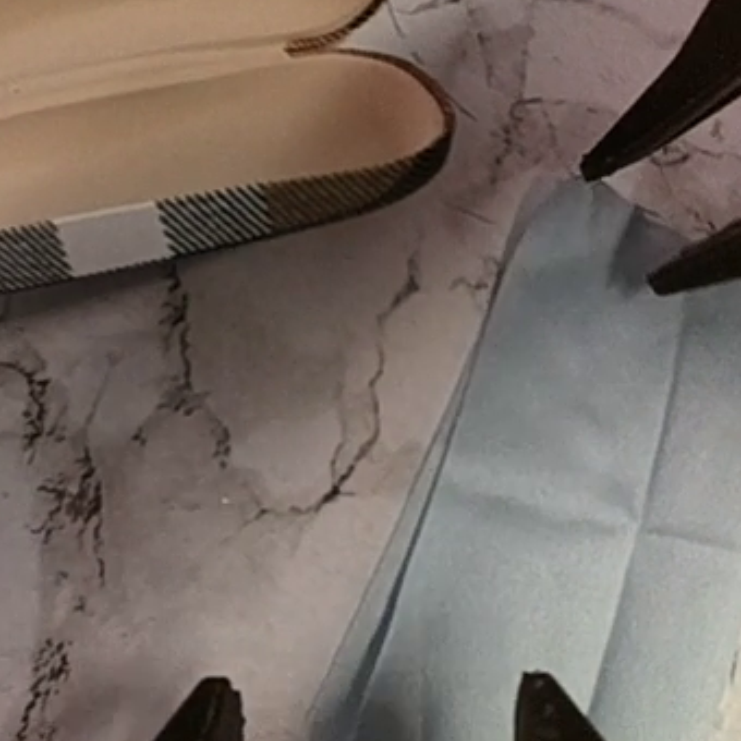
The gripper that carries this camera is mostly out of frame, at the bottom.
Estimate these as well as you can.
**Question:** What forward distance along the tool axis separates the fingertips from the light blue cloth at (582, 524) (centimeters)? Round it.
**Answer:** 4 cm ahead.

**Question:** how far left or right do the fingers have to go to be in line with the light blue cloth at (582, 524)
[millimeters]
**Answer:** 38 mm to the right, more or less.

